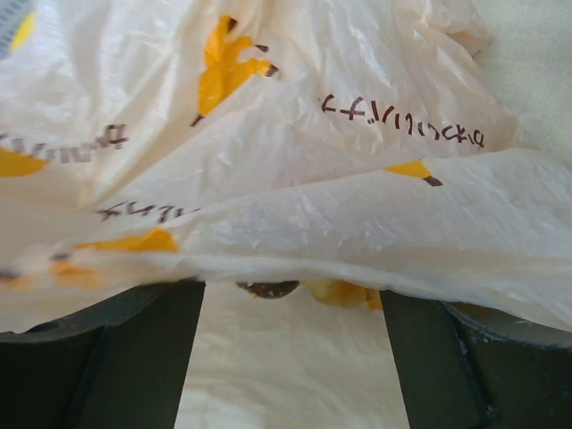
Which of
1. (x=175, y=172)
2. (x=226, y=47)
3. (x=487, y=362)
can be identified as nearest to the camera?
(x=487, y=362)

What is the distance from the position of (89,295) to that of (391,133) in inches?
4.82

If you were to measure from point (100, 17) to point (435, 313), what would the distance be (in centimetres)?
16.1

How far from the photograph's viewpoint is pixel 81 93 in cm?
13.3

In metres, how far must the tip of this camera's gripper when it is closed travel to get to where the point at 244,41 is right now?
0.097

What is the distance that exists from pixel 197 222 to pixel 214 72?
69mm

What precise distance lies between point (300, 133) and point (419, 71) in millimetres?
68

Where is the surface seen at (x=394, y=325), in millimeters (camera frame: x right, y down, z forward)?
(36, 38, 125)

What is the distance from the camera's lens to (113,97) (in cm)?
13.2

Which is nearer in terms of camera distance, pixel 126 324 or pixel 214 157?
pixel 126 324

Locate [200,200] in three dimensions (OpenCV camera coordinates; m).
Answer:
(-0.032, -0.007, 0.120)

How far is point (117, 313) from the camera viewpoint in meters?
0.085

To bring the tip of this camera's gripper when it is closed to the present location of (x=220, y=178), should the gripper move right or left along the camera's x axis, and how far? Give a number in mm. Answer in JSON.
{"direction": "left", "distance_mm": 24}

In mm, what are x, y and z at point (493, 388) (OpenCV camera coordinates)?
(37, 31, 64)

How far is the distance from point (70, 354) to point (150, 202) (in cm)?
6.7

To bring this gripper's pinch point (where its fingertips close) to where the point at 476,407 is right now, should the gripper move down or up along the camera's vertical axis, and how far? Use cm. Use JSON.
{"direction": "down", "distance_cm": 2.0}

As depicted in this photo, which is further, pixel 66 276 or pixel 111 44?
pixel 111 44

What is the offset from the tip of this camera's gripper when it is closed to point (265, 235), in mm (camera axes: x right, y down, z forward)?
(-7, -13, -40)

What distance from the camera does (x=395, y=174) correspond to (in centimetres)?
12.6

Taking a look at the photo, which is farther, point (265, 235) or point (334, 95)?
point (334, 95)

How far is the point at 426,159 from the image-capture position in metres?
0.133

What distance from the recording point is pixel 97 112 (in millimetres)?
132

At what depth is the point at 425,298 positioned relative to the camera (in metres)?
0.099

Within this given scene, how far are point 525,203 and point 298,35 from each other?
0.369 ft

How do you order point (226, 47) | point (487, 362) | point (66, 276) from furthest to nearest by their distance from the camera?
1. point (226, 47)
2. point (66, 276)
3. point (487, 362)

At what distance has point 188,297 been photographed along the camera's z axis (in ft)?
0.415

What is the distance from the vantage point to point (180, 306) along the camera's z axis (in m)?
0.117
